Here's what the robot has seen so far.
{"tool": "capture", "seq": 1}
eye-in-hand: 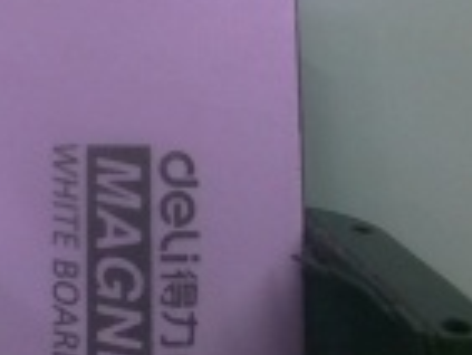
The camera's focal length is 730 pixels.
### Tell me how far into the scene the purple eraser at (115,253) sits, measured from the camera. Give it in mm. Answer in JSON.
{"answer_mm": 83}

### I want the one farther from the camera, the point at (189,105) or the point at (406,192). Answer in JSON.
{"answer": "point at (406,192)"}

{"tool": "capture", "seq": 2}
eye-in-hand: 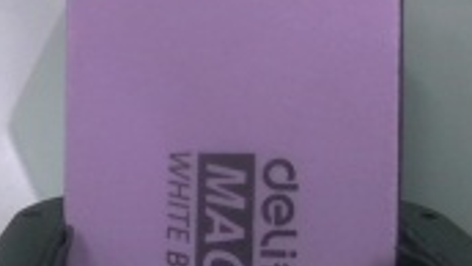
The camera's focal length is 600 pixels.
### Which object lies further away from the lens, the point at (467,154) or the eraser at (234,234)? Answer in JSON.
{"answer": "point at (467,154)"}

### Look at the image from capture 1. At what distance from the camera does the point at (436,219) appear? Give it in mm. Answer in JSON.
{"answer_mm": 117}

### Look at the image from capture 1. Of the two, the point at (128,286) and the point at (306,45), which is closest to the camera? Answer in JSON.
{"answer": "point at (128,286)"}

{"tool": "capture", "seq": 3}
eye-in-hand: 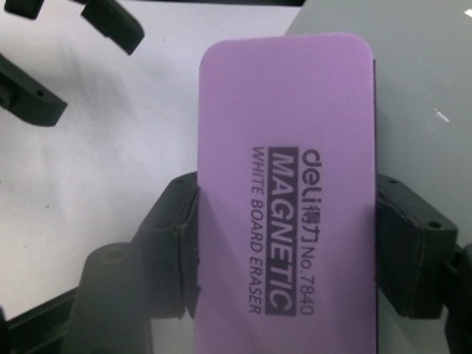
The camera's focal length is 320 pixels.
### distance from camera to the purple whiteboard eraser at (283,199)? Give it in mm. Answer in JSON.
{"answer_mm": 82}

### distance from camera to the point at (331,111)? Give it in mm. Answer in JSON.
{"answer_mm": 79}

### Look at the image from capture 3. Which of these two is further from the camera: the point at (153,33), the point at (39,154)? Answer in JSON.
{"answer": "point at (153,33)"}

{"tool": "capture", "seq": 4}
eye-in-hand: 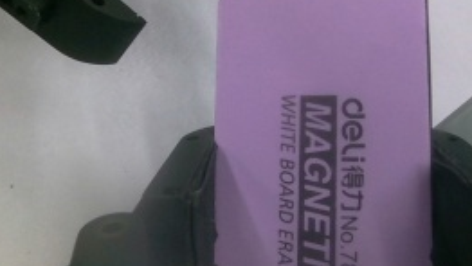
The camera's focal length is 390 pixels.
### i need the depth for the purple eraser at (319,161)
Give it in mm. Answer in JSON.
{"answer_mm": 84}

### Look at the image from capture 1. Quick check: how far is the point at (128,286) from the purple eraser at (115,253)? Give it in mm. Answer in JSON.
{"answer_mm": 4}

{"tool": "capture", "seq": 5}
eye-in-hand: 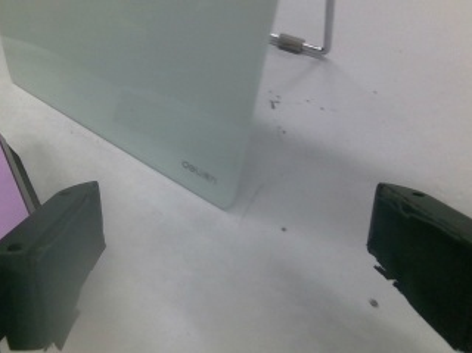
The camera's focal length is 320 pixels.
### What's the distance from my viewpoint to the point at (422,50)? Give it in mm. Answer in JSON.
{"answer_mm": 234}

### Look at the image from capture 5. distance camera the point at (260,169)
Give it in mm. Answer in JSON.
{"answer_mm": 178}

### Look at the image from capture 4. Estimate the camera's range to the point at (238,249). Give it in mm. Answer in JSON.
{"answer_mm": 88}

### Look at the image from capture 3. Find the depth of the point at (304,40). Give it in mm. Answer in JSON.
{"answer_mm": 81}

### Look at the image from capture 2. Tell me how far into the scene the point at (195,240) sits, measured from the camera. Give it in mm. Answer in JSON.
{"answer_mm": 84}

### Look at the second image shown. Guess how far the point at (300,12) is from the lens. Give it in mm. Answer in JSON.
{"answer_mm": 87}

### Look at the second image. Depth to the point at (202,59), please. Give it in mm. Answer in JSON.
{"answer_mm": 86}

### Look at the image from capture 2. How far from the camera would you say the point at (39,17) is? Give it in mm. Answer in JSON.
{"answer_mm": 256}

